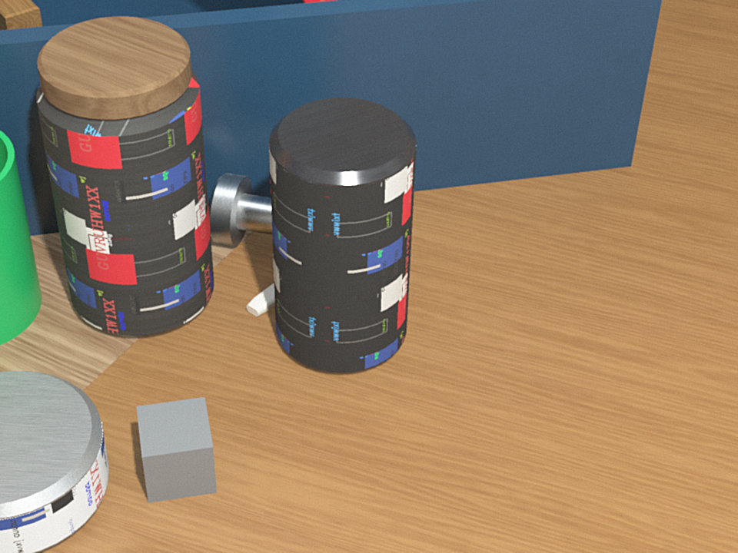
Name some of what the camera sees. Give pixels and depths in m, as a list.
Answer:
- cube (177,449): 0.566 m
- can (341,232): 0.582 m

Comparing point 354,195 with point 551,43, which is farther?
point 551,43

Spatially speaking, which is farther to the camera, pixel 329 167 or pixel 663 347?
pixel 663 347

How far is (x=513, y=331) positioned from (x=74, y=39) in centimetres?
25.7

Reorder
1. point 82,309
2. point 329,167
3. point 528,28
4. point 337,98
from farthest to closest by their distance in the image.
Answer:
point 528,28, point 82,309, point 337,98, point 329,167

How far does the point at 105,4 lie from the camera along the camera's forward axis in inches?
35.59

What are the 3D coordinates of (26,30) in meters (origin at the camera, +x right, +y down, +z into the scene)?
(-0.169, -0.122, 0.652)

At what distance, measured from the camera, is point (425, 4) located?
679 mm

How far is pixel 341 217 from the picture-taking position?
0.577m

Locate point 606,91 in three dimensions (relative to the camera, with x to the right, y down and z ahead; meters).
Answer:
(0.133, -0.104, 0.739)

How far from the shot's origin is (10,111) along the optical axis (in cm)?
66.7

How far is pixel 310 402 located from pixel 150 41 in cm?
18.4

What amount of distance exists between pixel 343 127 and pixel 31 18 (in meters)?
0.351

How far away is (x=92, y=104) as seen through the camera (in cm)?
56.8

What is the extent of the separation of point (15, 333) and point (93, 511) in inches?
5.03

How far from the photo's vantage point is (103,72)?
22.71 inches

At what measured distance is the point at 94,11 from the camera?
89.7cm

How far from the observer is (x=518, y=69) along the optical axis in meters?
0.717
